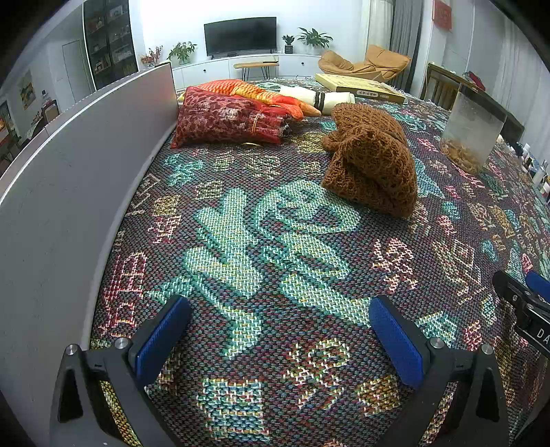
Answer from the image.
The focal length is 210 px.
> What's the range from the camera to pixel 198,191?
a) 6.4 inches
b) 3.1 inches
a
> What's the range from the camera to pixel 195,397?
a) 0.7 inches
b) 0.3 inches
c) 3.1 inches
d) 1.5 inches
c
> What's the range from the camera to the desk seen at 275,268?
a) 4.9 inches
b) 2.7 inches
a
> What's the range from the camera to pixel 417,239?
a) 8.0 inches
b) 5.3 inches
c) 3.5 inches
b
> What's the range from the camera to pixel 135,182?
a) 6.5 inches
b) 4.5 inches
a
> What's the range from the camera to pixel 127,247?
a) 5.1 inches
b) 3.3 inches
a
